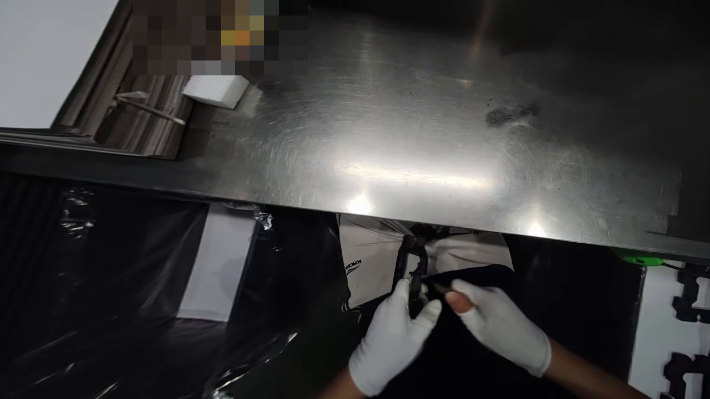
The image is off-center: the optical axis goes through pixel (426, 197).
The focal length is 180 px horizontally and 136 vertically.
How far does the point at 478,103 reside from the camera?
0.27 meters

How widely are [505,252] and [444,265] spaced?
180 mm

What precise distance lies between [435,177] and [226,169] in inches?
11.20

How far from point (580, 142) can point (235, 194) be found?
49.5cm

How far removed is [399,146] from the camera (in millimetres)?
257

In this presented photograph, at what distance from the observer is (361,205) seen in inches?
9.67

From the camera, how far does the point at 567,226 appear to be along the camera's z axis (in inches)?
10.16

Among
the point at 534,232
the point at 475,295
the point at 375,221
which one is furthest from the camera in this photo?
the point at 375,221

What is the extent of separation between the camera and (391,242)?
1.300 ft

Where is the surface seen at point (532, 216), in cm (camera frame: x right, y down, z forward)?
(14.9, 3.5, 25.5)

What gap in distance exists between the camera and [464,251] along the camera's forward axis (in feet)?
1.34

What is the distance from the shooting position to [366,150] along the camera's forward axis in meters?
0.26

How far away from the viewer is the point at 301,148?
0.828 ft

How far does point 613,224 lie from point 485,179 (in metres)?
0.20

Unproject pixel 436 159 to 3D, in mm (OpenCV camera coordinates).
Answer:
(13, -72, 257)

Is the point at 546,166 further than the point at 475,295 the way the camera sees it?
Yes

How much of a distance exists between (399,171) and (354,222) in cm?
24.4

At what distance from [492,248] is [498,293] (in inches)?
8.25

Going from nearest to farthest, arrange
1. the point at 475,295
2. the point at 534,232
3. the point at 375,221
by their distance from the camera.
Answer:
the point at 475,295 < the point at 534,232 < the point at 375,221

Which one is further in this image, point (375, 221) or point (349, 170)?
point (375, 221)

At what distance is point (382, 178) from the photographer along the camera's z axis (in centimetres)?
25.0

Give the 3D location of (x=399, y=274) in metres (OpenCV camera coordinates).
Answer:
(-0.059, 0.210, 0.376)

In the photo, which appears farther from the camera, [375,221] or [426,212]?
[375,221]
